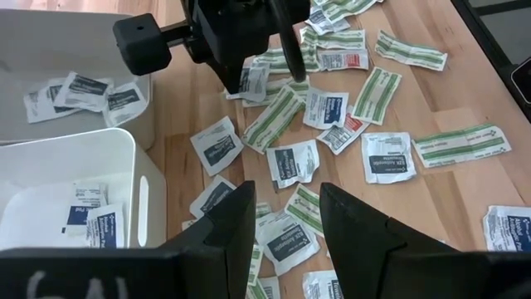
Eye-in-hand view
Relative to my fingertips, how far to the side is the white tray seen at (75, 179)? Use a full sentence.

Compared with the fingertips, the white tray seen at (75, 179) sits off to the side by 0.222 meters to the left.

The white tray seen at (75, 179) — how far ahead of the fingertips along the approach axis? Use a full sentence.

Looking down the gripper's axis, the fingertips are behind the white tray seen at (75, 179) by 0.168 meters.

